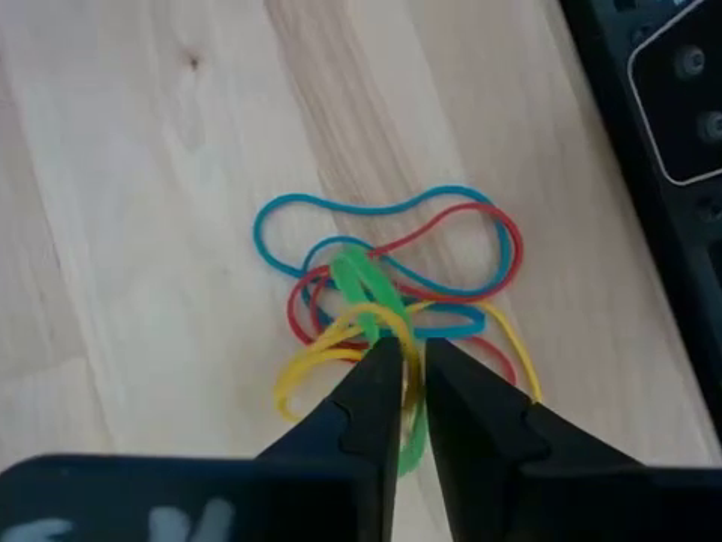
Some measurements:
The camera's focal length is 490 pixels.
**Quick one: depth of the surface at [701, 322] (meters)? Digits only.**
0.154

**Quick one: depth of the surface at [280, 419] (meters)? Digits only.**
0.157

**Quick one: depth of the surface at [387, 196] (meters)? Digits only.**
0.161

